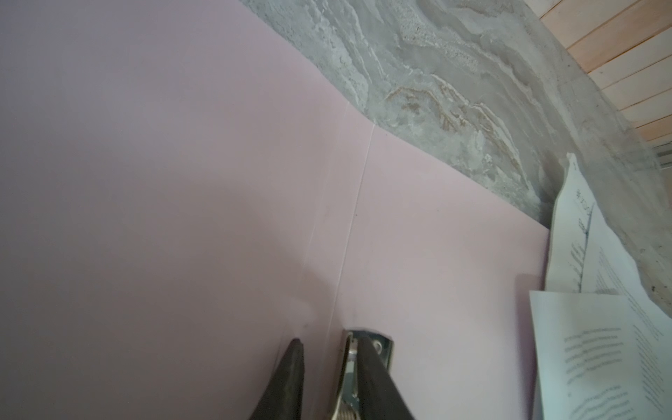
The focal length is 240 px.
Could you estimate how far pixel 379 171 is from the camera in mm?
132

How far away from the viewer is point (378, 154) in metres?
0.135

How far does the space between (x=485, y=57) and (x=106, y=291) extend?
0.988 ft

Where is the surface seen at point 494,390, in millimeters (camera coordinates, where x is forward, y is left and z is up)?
(136, -96, -94)

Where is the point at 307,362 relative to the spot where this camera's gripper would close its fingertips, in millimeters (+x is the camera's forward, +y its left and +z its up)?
(4, 8, -6)

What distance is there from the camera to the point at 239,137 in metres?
0.102

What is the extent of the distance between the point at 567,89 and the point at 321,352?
409 millimetres

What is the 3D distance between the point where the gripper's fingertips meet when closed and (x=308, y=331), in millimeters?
11

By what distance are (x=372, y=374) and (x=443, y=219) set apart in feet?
0.338

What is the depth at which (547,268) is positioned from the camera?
0.183 m

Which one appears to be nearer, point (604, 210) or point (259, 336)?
point (259, 336)

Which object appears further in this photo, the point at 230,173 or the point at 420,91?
the point at 420,91

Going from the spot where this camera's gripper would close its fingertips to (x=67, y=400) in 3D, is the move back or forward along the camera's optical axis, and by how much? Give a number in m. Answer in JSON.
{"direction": "back", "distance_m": 0.026}

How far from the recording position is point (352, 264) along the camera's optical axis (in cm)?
11.4

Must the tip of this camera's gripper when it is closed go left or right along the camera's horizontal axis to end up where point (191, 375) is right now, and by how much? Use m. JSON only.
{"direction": "left", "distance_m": 0.046}

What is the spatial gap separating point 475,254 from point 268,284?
0.432ft

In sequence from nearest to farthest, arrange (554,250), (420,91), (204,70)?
(204,70) → (420,91) → (554,250)

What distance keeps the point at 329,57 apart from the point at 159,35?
0.081 metres

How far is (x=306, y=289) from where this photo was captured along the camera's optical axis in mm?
103

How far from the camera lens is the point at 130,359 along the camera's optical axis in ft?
0.245

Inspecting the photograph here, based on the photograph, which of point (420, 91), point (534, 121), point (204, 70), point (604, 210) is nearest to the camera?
point (204, 70)

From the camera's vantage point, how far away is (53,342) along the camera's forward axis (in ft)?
0.224

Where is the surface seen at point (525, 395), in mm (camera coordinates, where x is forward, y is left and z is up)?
(146, -123, -104)

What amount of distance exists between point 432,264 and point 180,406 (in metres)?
0.127

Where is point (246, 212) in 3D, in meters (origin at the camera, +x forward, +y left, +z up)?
(0.098, 0.034, 0.002)

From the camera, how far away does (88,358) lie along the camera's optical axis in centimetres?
7.1

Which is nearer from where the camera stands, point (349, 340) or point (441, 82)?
point (349, 340)
